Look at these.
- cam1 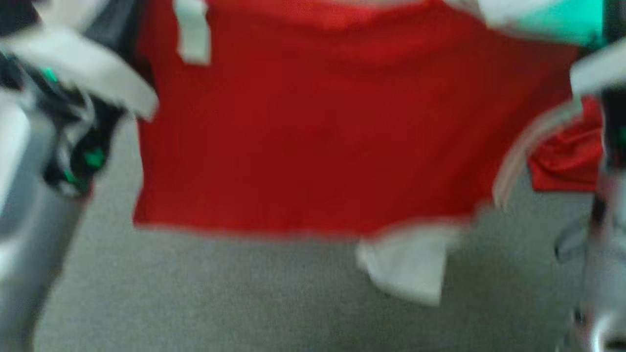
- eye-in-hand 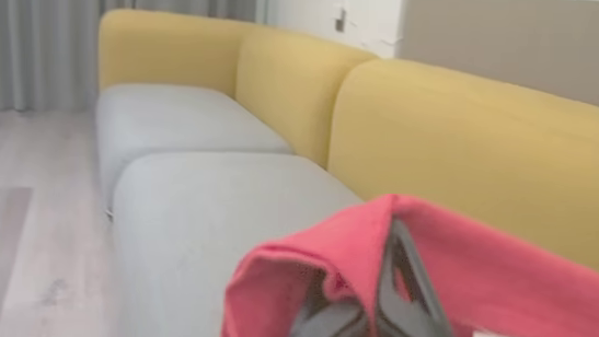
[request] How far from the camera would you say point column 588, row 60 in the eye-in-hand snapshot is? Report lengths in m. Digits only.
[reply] 1.13
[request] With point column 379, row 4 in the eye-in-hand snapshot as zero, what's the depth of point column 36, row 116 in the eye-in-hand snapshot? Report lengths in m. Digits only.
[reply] 1.20
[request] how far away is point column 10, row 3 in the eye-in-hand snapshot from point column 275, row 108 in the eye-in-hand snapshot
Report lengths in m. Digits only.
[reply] 1.95
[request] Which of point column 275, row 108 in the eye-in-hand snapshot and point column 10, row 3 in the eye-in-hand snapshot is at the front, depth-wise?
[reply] point column 275, row 108 in the eye-in-hand snapshot
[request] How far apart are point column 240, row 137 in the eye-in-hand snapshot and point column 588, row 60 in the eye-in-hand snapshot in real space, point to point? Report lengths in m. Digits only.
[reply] 1.05
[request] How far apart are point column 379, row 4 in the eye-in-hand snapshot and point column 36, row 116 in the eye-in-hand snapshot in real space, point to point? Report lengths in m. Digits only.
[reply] 2.17
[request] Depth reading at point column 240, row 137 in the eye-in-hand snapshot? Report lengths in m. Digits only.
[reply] 1.76
